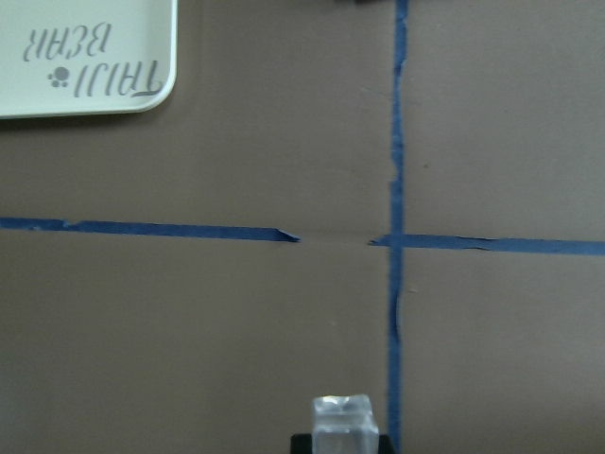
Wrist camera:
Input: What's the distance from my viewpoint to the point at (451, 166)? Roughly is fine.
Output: 33 cm
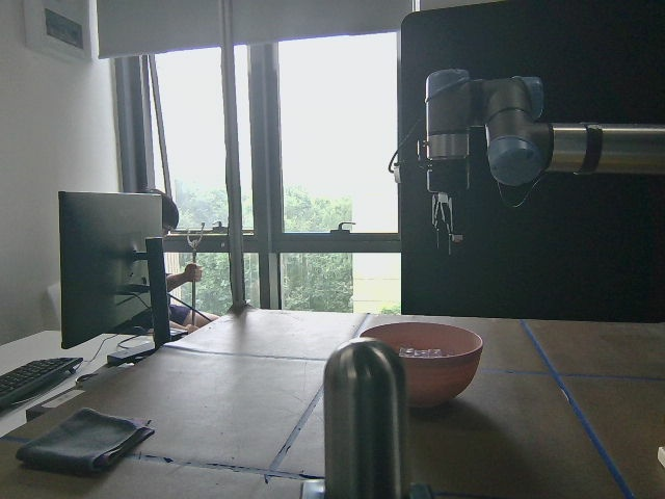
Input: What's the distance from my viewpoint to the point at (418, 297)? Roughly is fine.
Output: 218 cm
